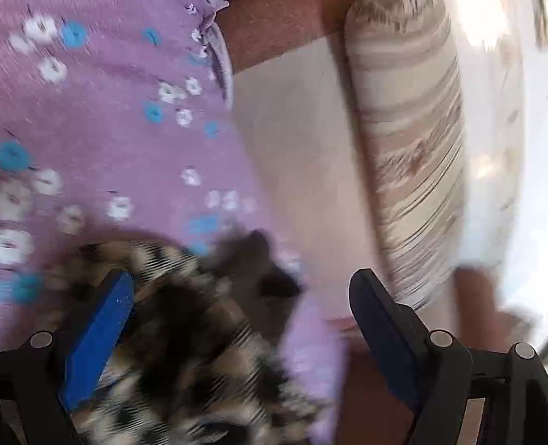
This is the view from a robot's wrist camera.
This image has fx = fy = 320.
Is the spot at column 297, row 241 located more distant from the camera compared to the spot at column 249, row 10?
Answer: Yep
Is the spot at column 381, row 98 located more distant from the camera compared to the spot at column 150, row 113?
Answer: Yep
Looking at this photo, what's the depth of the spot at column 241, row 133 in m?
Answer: 0.465 m
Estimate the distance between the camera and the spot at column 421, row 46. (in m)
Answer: 0.386 m
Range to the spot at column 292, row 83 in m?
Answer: 0.420 m
